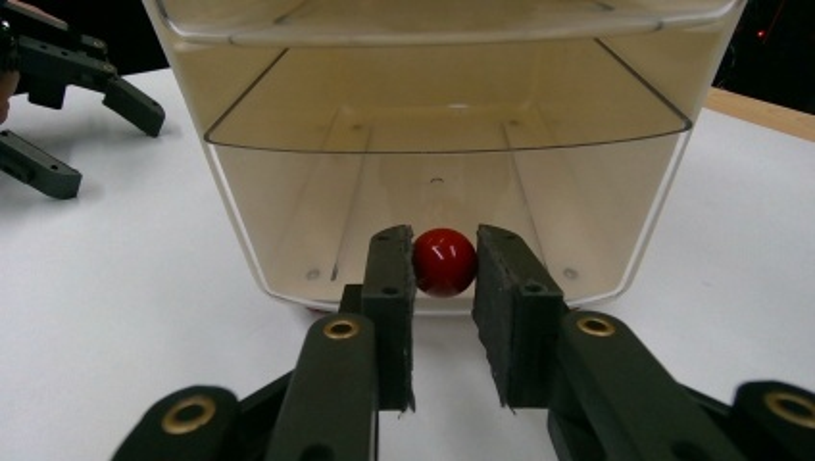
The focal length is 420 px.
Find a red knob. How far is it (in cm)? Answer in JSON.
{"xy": [443, 262], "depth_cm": 9.5}
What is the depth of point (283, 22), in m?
0.094
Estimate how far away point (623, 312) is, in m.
0.159
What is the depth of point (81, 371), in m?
0.149
